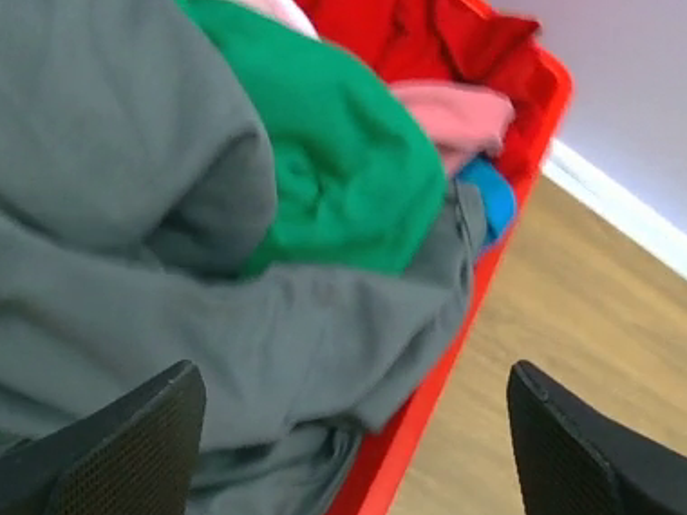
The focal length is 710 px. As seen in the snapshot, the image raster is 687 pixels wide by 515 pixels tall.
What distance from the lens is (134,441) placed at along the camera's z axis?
111 mm

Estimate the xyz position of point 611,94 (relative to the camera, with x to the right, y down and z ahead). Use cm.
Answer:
(19.6, -11.8, 51.0)

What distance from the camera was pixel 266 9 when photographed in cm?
27.8

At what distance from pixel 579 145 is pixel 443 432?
26.6 centimetres

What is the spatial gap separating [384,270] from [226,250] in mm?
79

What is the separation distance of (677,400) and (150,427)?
19.60 inches

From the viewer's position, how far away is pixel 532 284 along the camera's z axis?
0.506 m

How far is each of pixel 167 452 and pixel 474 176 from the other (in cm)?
30.1

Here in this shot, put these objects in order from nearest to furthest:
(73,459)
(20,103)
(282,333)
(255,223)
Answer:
(73,459)
(20,103)
(255,223)
(282,333)

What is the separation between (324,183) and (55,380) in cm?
12.6

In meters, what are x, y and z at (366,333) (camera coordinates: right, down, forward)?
(0.010, 0.035, 0.319)

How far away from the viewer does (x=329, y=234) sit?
0.968 ft

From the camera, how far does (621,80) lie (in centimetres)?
49.7

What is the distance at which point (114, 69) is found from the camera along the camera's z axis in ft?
0.769

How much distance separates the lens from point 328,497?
1.140ft

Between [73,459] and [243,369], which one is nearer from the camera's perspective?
[73,459]

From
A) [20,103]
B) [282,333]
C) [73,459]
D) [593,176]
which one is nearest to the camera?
[73,459]

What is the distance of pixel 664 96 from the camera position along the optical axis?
49.1 centimetres

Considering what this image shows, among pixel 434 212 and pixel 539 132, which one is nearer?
pixel 434 212

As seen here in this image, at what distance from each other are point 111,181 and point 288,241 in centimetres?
7.6

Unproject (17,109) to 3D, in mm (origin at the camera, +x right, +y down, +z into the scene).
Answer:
(-104, -47, 232)

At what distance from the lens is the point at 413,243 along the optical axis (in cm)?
32.5

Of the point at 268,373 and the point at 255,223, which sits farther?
the point at 268,373
